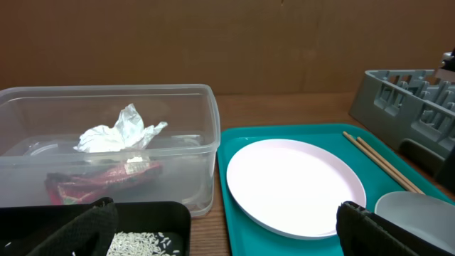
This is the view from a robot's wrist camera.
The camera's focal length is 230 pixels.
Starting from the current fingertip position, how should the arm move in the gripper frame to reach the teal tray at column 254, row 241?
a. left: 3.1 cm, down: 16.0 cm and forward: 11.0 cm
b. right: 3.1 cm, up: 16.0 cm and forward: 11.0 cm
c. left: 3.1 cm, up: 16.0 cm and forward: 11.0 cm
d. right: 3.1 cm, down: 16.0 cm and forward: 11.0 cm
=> d. right: 3.1 cm, down: 16.0 cm and forward: 11.0 cm
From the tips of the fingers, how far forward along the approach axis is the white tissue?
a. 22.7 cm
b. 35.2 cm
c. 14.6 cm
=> a. 22.7 cm
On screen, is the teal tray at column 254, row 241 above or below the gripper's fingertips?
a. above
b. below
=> b. below
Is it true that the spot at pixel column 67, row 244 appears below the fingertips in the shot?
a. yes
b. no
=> a. yes
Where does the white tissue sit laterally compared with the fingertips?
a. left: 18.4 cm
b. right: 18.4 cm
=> a. left: 18.4 cm
